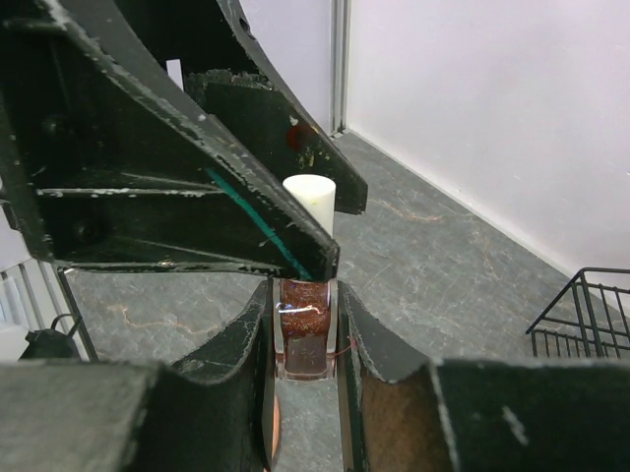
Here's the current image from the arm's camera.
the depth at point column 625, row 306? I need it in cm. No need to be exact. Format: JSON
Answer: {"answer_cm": 62}
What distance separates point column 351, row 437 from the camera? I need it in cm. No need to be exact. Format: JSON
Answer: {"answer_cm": 9}
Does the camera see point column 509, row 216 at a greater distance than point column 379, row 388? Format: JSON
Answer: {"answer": true}
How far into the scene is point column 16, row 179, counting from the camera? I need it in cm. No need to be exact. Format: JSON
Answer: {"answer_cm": 9}
